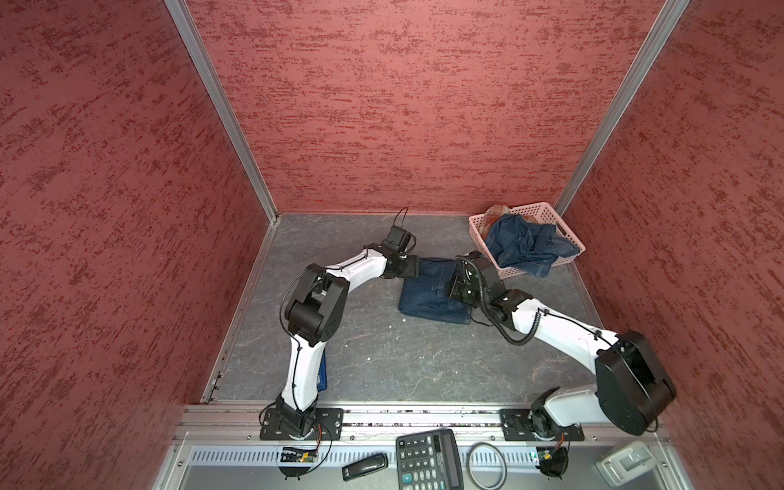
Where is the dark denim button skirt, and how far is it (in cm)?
(425, 294), 90.9 cm
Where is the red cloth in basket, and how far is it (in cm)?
(495, 210), 111.0 cm
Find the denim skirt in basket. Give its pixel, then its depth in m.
(515, 241), 1.040 m
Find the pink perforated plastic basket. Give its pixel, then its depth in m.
(541, 213), 1.211 m
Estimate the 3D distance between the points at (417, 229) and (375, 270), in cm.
54.4
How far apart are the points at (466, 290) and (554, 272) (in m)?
0.49
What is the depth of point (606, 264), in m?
0.98
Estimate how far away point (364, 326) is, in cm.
92.5
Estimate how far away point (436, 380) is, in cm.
82.7
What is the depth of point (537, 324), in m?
0.53
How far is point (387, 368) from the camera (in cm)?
84.8
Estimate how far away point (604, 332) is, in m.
0.48
